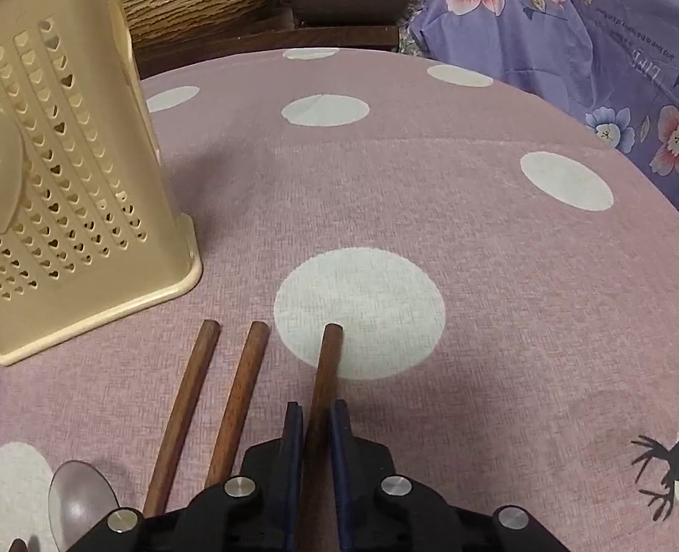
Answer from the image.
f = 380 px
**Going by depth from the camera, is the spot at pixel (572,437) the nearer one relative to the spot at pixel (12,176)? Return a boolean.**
false

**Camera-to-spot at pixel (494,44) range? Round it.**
~52cm

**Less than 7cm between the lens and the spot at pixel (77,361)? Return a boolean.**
false

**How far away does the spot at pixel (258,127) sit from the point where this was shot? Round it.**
~28cm

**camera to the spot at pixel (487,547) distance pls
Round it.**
~6cm

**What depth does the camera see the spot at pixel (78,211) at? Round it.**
~12cm

